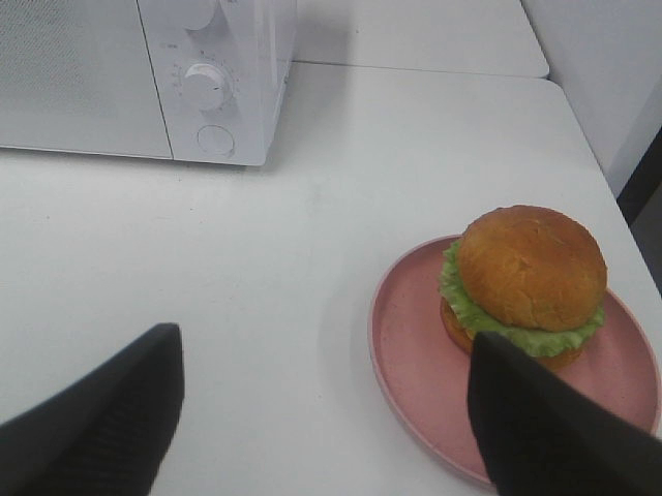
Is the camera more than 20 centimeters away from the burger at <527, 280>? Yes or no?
Yes.

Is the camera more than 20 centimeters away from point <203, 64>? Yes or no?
Yes.

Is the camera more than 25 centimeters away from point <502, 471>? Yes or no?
No.

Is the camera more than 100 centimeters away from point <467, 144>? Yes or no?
No.

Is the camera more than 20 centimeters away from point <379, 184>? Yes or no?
Yes.

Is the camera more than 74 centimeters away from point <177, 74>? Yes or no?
No.

